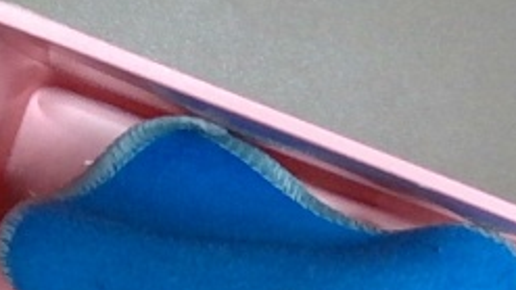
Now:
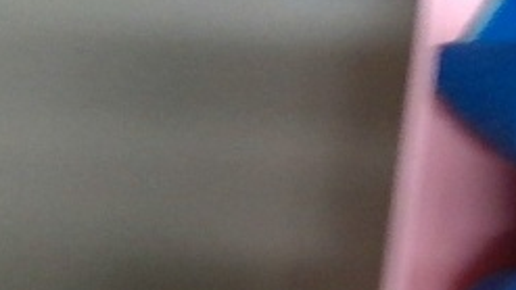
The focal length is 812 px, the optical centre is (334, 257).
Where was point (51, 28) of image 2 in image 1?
out of view
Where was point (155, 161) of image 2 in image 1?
out of view
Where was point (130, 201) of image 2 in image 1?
out of view
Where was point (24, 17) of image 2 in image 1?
out of view
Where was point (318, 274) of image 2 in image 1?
out of view
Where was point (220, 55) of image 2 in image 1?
out of view
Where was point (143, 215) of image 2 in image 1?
out of view
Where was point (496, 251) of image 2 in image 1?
out of view
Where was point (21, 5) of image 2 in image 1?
out of view
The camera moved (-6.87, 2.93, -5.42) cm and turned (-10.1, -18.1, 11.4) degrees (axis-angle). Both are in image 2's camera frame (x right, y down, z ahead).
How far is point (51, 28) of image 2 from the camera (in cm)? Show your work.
In image 1: out of view, so can't triangulate
Depth by eye: about 32.9 cm
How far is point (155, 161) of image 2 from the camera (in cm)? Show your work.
In image 1: out of view, so can't triangulate
Depth by eye: about 34.6 cm
